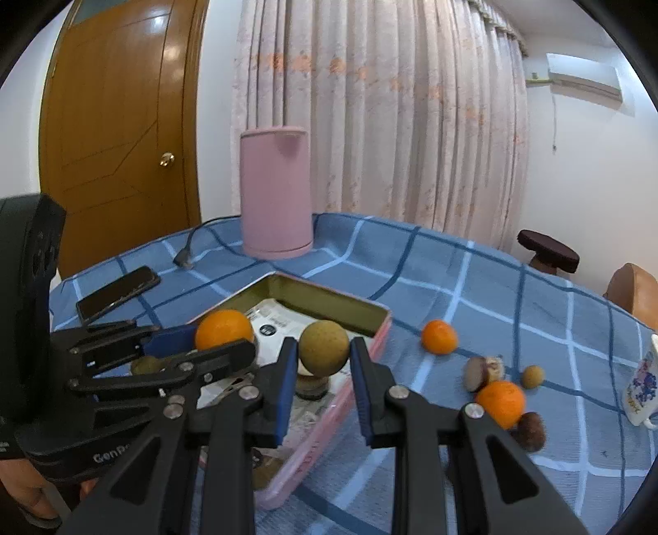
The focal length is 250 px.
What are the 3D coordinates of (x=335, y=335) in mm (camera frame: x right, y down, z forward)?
(7, 25, 115)

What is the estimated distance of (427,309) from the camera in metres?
0.311

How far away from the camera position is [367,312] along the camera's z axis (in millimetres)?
248

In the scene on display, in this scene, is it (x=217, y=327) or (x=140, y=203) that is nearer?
(x=217, y=327)

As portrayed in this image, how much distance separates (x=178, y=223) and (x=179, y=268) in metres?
0.753

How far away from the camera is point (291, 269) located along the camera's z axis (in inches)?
15.71

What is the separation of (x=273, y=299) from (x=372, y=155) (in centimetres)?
111.2

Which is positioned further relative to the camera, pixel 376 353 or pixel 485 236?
pixel 485 236

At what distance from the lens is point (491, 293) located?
321 mm

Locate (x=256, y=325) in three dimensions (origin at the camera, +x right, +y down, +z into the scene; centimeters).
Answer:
(-7.3, 4.9, 27.5)

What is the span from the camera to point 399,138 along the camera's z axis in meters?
1.133

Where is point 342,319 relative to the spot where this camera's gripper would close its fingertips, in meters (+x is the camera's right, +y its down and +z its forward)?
(0.023, 0.005, 0.145)

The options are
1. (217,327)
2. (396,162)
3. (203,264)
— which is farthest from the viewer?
(396,162)

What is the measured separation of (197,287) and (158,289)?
70 millimetres

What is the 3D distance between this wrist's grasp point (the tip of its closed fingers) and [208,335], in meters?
0.070

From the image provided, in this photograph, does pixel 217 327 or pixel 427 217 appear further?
pixel 427 217

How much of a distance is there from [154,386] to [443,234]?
1.500ft

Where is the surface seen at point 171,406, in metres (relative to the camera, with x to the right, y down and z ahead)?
(-0.050, 0.042, 0.066)

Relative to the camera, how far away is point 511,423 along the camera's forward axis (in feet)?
0.446

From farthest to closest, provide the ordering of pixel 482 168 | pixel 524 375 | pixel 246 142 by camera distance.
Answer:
pixel 482 168
pixel 246 142
pixel 524 375

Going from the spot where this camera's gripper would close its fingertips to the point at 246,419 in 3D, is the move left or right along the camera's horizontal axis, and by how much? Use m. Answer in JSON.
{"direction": "left", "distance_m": 0.024}

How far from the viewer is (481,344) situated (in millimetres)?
249

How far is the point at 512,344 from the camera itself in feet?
0.798

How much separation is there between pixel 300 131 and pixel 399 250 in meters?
0.263

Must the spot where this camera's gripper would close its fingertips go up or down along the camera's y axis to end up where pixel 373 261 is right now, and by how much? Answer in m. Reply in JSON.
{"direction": "up", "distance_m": 0.072}

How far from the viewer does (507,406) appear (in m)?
0.142

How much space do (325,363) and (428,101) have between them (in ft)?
4.909
